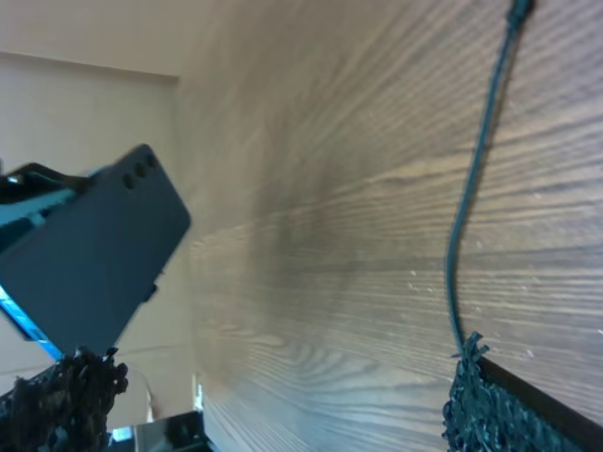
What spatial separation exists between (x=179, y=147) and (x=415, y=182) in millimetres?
775

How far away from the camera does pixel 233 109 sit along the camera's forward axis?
0.644 m

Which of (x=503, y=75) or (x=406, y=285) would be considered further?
(x=406, y=285)

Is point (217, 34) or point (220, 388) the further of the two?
point (220, 388)

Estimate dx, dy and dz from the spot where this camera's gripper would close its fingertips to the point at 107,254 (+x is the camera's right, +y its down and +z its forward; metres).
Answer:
(-0.110, -0.018, 0.140)

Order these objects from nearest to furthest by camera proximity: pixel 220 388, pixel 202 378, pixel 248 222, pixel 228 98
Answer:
pixel 248 222 < pixel 228 98 < pixel 220 388 < pixel 202 378

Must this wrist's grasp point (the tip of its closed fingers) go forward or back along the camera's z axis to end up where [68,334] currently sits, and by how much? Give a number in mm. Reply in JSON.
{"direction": "forward", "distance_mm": 102}

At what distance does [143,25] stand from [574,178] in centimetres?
73.9

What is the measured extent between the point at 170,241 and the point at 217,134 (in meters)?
0.462

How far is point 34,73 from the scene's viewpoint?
0.825 m

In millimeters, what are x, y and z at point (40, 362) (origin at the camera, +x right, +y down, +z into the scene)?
(-512, 268, 775)

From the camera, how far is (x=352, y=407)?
0.406 meters

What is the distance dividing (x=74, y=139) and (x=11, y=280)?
80.1 centimetres

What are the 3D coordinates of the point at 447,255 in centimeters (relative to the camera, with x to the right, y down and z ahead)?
(10.3, 2.1, 29.2)

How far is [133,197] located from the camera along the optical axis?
268mm

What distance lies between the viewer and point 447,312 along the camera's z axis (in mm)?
297

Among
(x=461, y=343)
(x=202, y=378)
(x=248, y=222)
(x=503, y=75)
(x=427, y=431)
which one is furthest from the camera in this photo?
(x=202, y=378)

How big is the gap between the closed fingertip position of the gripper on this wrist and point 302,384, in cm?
43.2

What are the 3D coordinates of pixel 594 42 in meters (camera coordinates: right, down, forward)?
(0.146, -0.092, 0.207)

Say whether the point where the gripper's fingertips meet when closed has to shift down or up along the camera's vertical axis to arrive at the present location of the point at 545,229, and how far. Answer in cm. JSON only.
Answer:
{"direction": "up", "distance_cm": 3.3}

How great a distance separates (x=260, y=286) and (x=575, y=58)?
18.05 inches

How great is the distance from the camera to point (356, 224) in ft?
1.260

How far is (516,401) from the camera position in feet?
0.234

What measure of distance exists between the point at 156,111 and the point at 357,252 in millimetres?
756

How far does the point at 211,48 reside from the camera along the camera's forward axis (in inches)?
28.40

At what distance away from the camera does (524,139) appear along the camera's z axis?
0.240 meters
